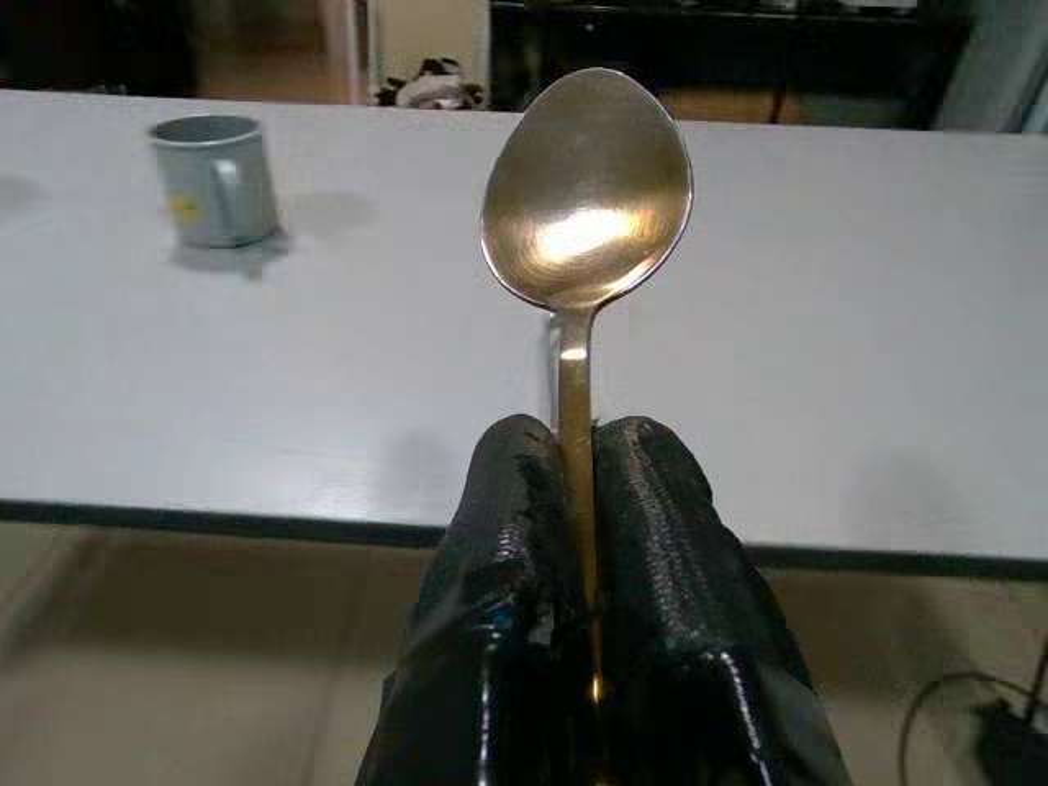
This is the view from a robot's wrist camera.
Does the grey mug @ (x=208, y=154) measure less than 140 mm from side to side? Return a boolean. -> True
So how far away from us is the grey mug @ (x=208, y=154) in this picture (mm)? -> 445 mm
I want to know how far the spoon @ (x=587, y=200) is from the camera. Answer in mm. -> 126 mm
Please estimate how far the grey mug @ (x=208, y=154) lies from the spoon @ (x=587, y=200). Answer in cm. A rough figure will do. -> 41 cm
